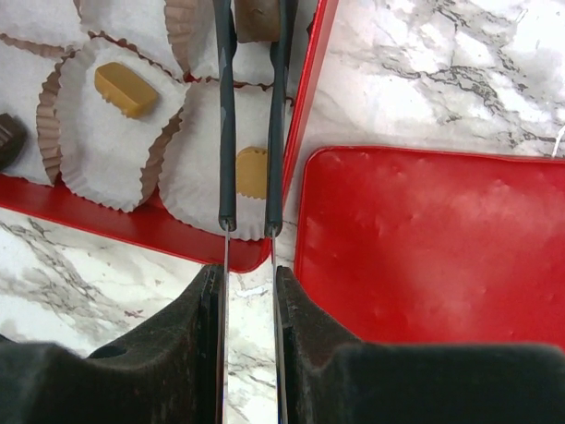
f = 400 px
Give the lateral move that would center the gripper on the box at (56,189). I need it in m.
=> 0.121 left
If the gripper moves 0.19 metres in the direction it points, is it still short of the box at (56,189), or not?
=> no
